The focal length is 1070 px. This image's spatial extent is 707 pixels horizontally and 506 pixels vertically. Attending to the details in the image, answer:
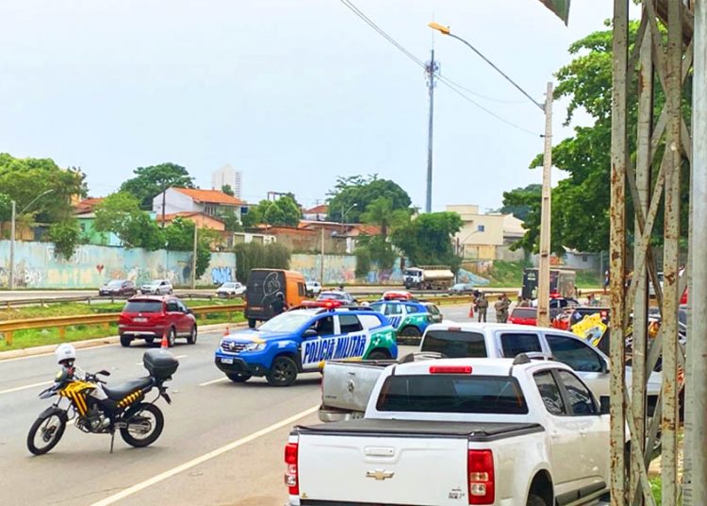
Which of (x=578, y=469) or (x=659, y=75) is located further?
(x=578, y=469)

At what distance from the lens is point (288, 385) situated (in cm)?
2241

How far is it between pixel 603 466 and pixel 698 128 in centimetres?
513

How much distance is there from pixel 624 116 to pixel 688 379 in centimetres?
176

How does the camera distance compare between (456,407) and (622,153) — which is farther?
(456,407)

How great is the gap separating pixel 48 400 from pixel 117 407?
528cm

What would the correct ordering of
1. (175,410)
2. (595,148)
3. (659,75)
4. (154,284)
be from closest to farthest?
1. (659,75)
2. (175,410)
3. (595,148)
4. (154,284)

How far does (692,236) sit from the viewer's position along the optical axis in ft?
18.9

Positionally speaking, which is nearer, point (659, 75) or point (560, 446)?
point (659, 75)

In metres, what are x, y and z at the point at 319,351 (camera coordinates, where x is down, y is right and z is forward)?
(2.09, -0.73, 22.72)

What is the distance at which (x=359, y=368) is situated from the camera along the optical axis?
13055 millimetres

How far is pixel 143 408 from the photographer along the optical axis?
1434 cm

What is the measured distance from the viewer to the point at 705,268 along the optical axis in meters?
5.63

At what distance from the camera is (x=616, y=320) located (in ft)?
21.7

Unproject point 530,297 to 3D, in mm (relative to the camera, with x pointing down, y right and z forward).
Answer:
(2964, 11701, 70875)

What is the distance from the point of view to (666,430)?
6152mm

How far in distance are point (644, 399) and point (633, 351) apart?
0.31 metres

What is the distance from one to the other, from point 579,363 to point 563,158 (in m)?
23.2

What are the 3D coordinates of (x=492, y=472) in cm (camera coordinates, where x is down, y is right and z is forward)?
(149, 95, 729)

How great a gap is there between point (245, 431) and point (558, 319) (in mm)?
20939

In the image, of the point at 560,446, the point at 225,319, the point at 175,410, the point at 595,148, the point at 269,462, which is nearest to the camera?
the point at 560,446

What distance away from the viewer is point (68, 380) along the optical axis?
13633 millimetres

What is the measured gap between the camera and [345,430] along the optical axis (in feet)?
25.4
